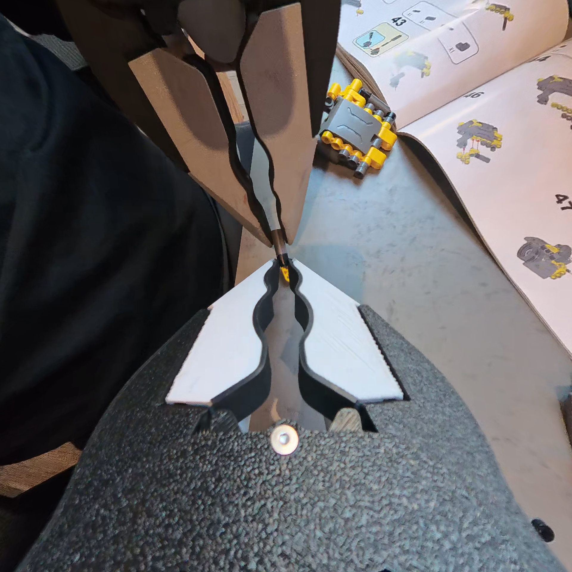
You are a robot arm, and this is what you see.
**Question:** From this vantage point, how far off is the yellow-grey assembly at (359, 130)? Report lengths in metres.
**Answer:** Looks like 0.16 m.

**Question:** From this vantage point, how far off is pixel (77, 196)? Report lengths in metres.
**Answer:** Looks like 0.16 m.

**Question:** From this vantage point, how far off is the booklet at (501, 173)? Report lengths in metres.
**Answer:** Looks like 0.15 m.

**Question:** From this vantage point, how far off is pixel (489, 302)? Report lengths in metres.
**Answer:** Looks like 0.15 m.

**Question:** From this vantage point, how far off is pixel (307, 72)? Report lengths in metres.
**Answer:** Looks like 0.09 m.

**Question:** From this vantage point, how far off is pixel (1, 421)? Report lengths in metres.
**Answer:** Looks like 0.16 m.

